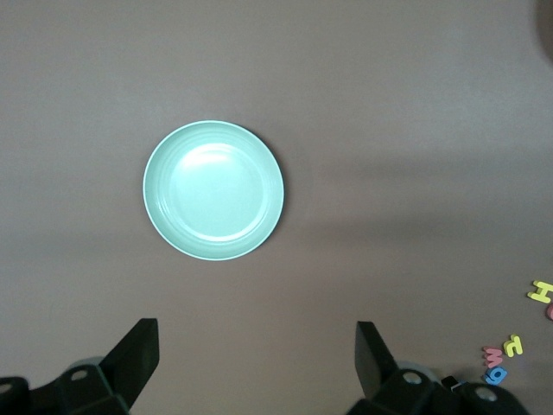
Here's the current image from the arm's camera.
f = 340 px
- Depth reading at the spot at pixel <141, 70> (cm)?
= 46.4
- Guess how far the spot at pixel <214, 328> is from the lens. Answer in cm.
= 54.3
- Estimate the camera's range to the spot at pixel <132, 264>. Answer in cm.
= 52.2
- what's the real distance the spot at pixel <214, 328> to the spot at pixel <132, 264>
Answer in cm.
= 16.6
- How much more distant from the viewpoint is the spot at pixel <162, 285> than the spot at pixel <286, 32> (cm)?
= 7.7
